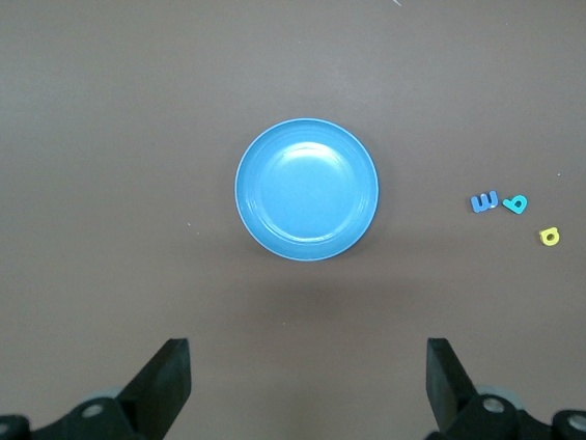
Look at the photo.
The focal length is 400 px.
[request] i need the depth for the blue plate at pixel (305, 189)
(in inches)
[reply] About 22.4 inches
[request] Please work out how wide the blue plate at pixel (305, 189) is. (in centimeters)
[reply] About 19.9 centimeters
